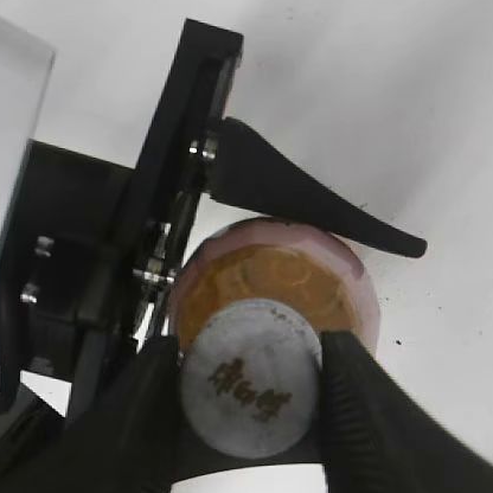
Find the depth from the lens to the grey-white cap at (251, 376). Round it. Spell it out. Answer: eleven centimetres
